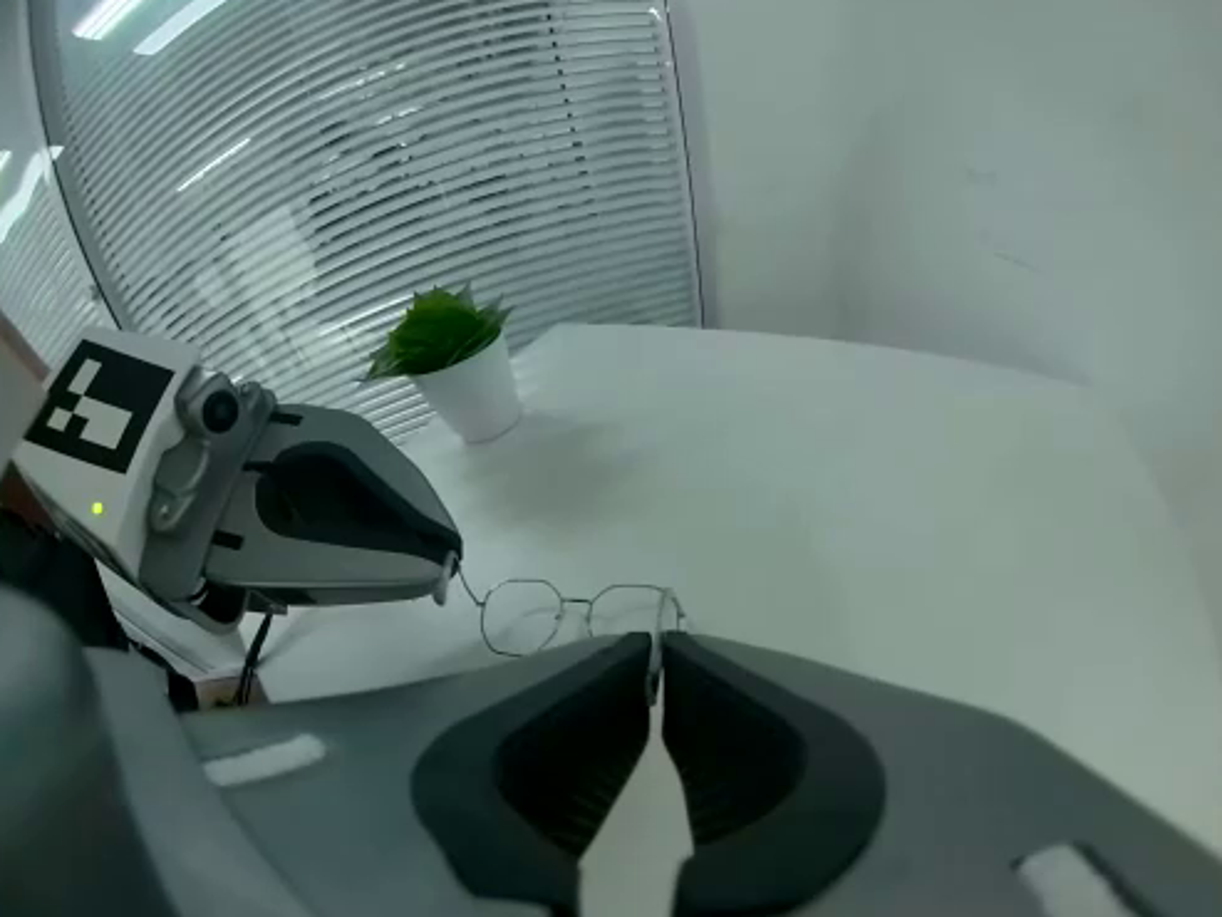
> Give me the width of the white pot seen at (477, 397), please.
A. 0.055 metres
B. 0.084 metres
B
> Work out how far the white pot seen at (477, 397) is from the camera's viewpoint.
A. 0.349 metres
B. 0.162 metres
A
